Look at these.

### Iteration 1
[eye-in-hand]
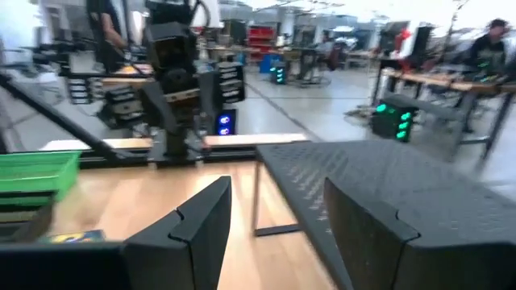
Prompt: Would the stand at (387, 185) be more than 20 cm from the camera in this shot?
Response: Yes.

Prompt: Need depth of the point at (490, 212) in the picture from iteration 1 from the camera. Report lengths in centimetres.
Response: About 24.2 cm.

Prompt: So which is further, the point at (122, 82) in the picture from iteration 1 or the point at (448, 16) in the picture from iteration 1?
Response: The point at (448, 16) in the picture from iteration 1.


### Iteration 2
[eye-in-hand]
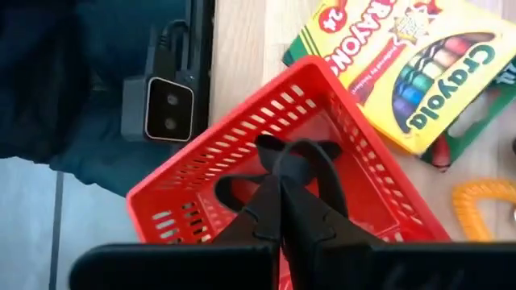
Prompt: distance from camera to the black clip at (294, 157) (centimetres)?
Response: About 15.2 cm.


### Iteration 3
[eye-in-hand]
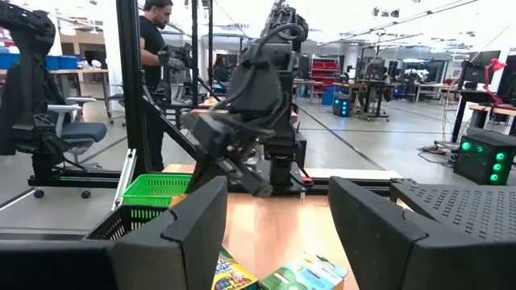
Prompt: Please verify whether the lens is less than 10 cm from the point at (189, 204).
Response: Yes.

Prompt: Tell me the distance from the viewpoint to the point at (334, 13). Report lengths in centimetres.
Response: About 454.3 cm.

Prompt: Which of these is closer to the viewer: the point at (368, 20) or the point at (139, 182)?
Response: The point at (139, 182).


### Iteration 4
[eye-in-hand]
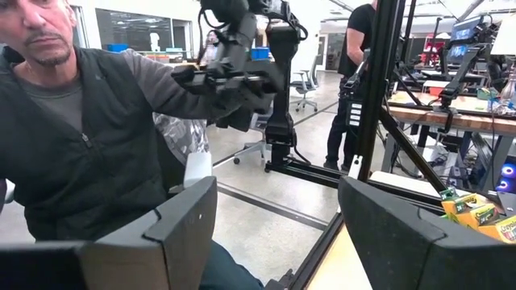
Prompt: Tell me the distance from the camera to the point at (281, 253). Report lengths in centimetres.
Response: About 164.6 cm.

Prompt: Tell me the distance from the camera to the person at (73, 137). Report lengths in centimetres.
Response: About 54.4 cm.

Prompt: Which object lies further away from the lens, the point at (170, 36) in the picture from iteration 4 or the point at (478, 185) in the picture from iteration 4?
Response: The point at (170, 36) in the picture from iteration 4.


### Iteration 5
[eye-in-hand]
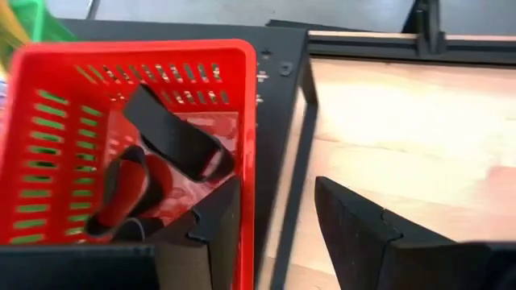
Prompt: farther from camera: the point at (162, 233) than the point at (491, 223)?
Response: No.

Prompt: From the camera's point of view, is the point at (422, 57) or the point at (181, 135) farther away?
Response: The point at (422, 57).

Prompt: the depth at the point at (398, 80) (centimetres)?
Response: About 29.1 cm.

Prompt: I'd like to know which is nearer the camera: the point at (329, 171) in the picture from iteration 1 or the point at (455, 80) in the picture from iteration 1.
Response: The point at (329, 171) in the picture from iteration 1.

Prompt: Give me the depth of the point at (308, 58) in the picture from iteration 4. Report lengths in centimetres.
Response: About 528.4 cm.

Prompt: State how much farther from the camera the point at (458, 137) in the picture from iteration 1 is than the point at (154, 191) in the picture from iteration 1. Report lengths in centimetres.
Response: About 203.1 cm.

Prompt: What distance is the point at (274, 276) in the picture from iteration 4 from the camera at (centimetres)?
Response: About 148.1 cm.

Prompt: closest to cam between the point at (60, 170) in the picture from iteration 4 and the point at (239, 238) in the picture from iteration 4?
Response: The point at (60, 170) in the picture from iteration 4.

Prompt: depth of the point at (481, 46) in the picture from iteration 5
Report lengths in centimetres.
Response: About 25.7 cm.

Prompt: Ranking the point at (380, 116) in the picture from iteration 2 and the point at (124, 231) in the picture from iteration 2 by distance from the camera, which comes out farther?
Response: The point at (124, 231) in the picture from iteration 2.

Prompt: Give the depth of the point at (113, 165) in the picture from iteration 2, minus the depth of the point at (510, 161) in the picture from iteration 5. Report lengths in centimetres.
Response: 27.1 cm.

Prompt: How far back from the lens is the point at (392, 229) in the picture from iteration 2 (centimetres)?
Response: About 15.6 cm.

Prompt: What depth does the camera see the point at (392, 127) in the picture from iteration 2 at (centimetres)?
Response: About 13.7 cm.

